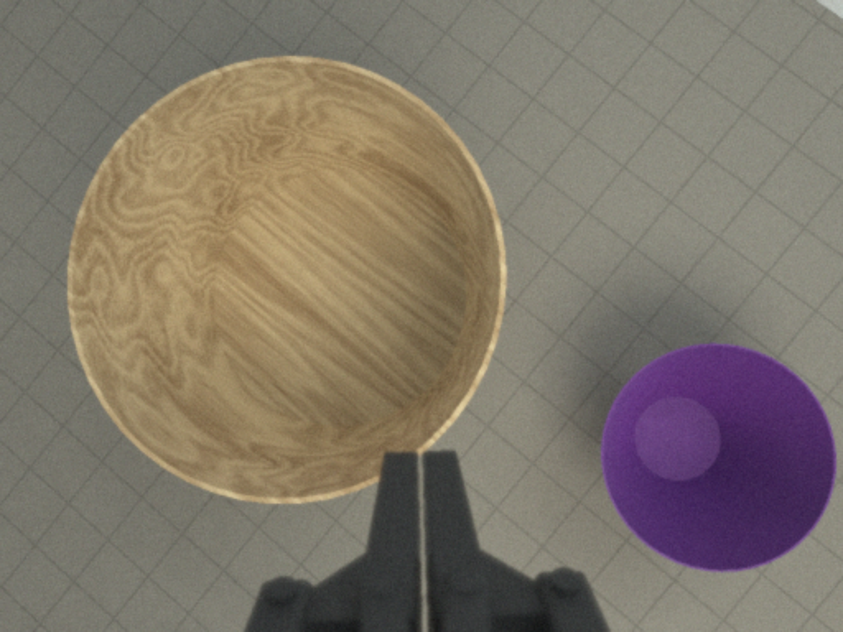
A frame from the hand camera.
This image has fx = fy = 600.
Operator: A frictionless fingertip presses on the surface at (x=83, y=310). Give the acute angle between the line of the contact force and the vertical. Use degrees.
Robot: 86°
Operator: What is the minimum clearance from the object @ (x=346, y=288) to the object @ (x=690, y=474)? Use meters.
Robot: 0.080 m
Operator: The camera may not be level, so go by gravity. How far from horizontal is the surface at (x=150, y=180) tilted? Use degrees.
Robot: 84°
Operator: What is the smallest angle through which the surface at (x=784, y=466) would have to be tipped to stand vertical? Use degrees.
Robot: 28°
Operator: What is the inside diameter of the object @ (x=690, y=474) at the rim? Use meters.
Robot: 0.124 m
